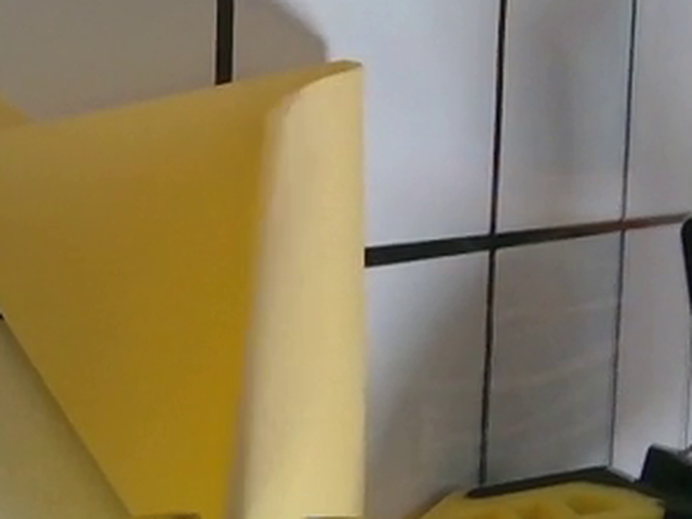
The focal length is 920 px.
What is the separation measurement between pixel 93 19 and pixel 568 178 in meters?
0.175

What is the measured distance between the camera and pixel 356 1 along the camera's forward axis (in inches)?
6.50

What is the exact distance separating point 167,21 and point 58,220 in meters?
0.037

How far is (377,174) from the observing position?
0.176m

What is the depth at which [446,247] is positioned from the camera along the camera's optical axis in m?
0.203

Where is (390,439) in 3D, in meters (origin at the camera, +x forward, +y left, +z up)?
(0.190, -0.009, -0.036)

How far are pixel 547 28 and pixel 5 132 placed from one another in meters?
0.174

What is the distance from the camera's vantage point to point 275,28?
0.146 m

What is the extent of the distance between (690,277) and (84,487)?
143 mm

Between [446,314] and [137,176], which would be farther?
[446,314]

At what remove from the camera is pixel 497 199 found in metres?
0.224

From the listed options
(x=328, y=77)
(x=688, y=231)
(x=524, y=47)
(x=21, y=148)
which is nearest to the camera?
(x=21, y=148)

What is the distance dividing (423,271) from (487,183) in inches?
1.37

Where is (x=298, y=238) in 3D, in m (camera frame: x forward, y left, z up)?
(0.127, 0.007, 0.003)

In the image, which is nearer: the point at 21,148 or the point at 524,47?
the point at 21,148

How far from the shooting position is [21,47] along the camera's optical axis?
0.345 feet

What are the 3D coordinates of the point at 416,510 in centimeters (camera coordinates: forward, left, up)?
(20.2, -1.5, -5.4)

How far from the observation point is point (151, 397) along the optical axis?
0.378ft

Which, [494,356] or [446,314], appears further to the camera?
[494,356]

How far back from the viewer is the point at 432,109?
19.2 centimetres

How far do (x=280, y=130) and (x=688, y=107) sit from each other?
0.937 feet

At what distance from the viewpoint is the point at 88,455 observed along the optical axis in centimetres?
12.1

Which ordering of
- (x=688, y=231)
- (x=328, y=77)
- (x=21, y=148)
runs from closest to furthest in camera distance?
(x=21, y=148) → (x=328, y=77) → (x=688, y=231)
